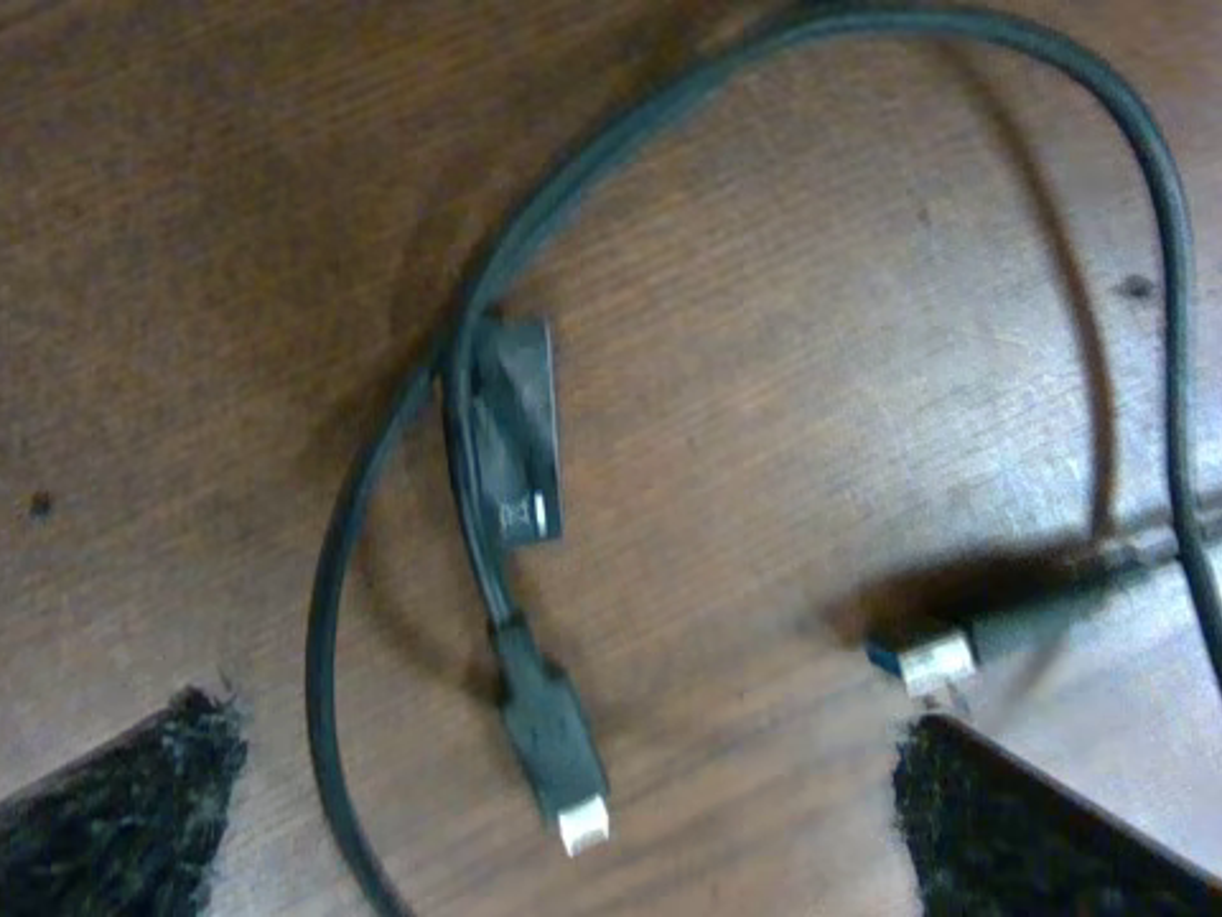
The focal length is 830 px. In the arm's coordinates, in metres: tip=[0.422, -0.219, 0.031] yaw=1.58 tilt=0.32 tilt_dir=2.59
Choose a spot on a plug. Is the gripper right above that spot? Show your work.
Plug: at (543, 717)
Spot straight below the gripper: (537, 632)
Error right in the image ≈ 0.001 m
Error up in the image ≈ -0.014 m
Image right, in the arm's axes = (cos(yaw), sin(yaw)) = (cos(1.58), sin(1.58)) = (-0.009, 1.000)
Image up, in the arm's axes = (-sin(yaw), cos(yaw)) = (-1.000, -0.009)
Move = error right × image right + error up × image up = 0.001 × (-0.009, 1.000) + (-0.014) × (-1.000, -0.009) = (0.014, 0.001) m
Target = tip + move = (0.422, -0.219) + (0.014, 0.001) = (0.436, -0.218) m
Distance to move = √(0.014² + 0.001²) = 0.014 m
Lined up (within 0.02 m)? 0.014 < 0.02, so yes
